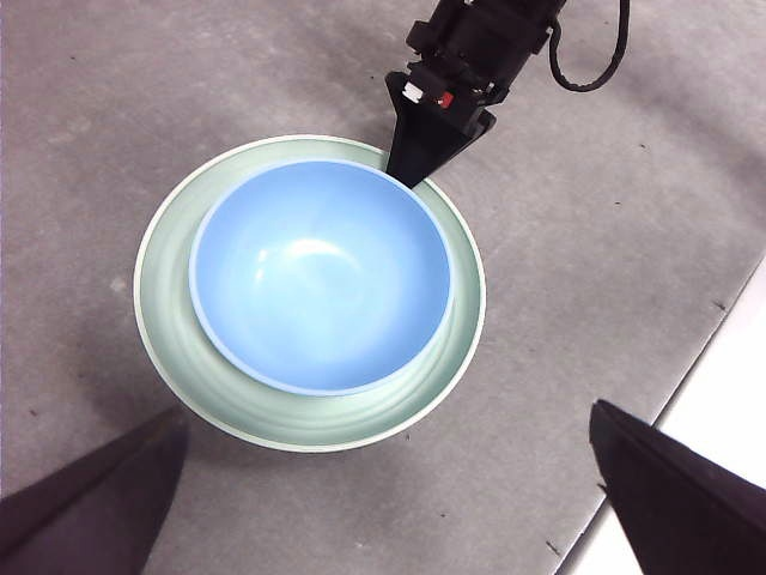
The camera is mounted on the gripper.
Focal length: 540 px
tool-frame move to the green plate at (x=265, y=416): Left: 63 mm, then down: 81 mm, then forward: 123 mm
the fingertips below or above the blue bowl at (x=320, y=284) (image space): Below
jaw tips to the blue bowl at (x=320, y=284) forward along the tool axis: 202 mm
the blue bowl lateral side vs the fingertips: Left
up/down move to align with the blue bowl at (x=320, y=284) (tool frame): Down: 41 mm
